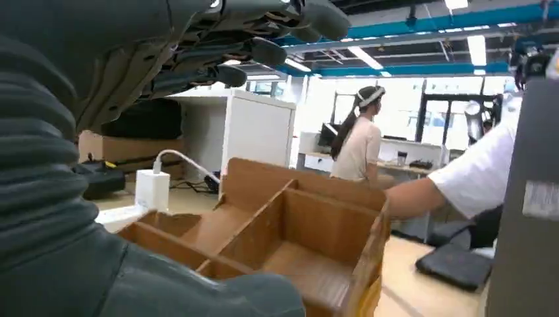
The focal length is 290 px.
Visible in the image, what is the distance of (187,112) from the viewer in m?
0.859

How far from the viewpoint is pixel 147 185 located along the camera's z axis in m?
0.446
